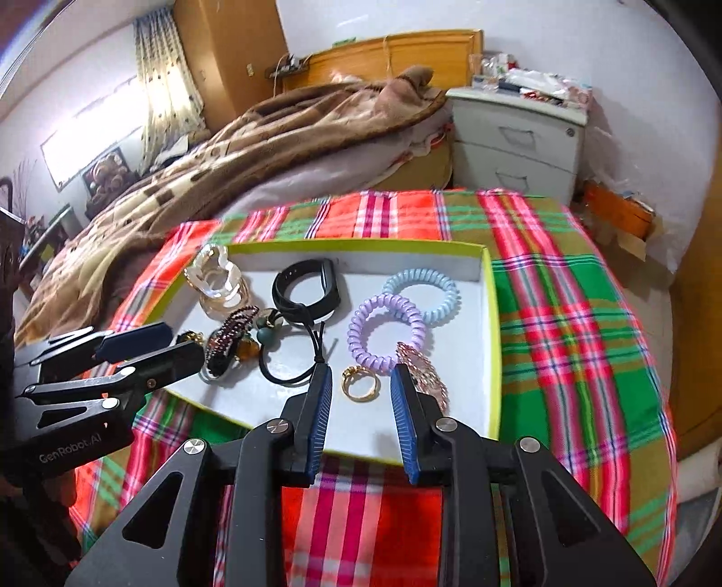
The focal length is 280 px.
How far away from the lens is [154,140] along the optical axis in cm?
155.1

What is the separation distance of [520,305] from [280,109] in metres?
1.413

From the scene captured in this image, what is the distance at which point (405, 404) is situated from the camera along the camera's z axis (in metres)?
0.092

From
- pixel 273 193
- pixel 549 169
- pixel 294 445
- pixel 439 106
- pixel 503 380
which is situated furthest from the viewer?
pixel 439 106

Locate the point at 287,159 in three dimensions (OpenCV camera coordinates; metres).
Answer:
(-0.150, -0.301, 0.512)

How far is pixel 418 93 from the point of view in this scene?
0.663 meters

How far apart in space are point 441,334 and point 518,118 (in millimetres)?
705

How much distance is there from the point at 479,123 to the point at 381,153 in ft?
1.053

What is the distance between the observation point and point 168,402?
0.584 ft

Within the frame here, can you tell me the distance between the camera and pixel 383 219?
278mm

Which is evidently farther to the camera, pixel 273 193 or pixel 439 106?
pixel 439 106

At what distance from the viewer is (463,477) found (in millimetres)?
56

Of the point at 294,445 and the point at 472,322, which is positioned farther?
the point at 472,322

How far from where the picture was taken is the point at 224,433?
0.157 metres

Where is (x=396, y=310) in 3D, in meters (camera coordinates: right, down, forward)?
(0.026, 0.005, 0.191)

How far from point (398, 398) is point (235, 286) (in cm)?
16.1

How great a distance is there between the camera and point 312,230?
0.285 m

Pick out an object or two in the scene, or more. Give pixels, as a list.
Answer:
- gold ring [359,384]
